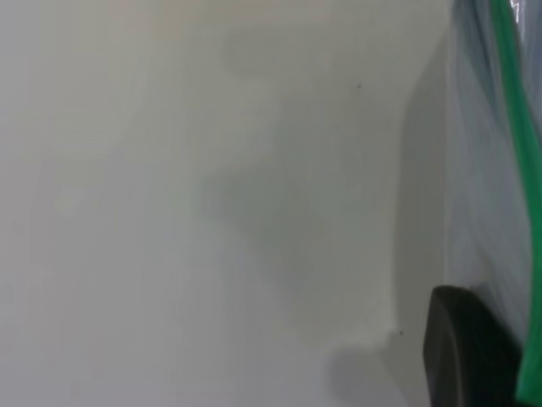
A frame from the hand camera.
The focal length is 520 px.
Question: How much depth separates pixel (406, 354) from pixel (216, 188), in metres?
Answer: 0.057 m.

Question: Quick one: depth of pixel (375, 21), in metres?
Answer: 0.333 m.

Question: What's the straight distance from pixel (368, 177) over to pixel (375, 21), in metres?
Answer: 0.106 m.

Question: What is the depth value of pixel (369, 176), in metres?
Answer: 0.304 m.

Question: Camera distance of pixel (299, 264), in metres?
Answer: 0.301 m.

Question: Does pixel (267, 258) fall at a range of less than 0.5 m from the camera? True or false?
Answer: True.

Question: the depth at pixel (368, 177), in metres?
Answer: 0.304 m.

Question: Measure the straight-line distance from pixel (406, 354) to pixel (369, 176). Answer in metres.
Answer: 0.101 m.

